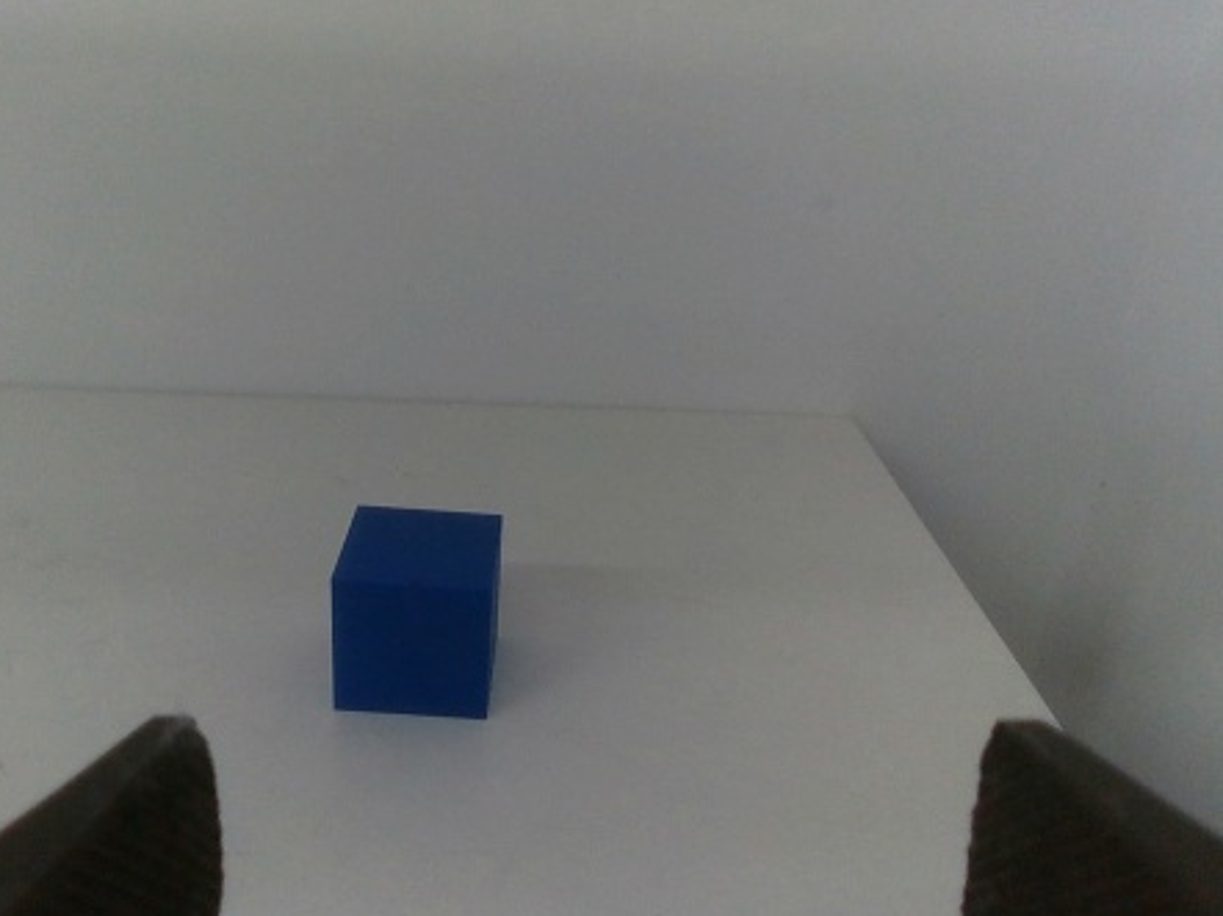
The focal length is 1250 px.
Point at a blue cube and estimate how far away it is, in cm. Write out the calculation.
Pixel: (416, 574)
Endpoints: (408, 711), (421, 509)
Size in the image = √((421 - 408)² + (711 - 509)²) = 202 px
Real size ≈ 6.9 cm
Distance = focal length × real size / size in the image = 1250 × 6.9 / 202 = 42.7 cm
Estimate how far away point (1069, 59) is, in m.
0.606
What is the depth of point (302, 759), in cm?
39.0
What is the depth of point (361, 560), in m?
0.402
